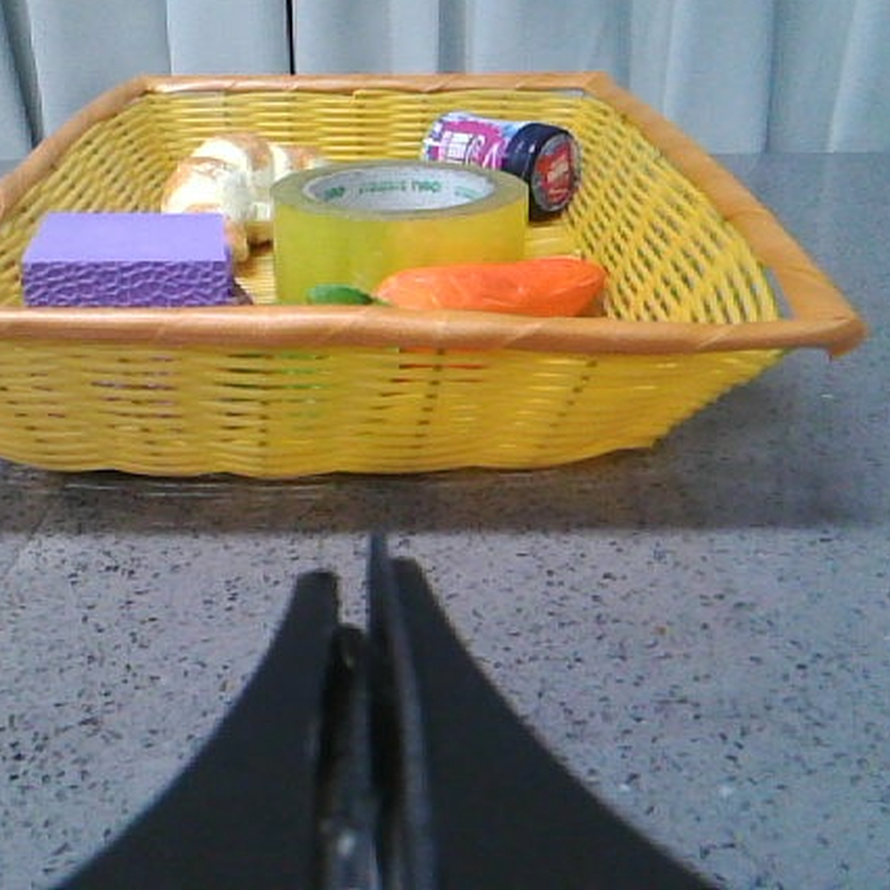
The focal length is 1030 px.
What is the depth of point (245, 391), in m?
0.279
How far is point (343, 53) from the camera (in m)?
0.731
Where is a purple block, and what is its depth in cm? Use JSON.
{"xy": [128, 258], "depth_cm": 30.7}
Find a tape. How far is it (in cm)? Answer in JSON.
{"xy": [397, 232], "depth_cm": 39.2}
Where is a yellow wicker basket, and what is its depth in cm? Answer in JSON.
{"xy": [308, 389], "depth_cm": 27.9}
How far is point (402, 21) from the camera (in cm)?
72.4
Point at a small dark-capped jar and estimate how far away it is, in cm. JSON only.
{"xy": [506, 149], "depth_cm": 53.5}
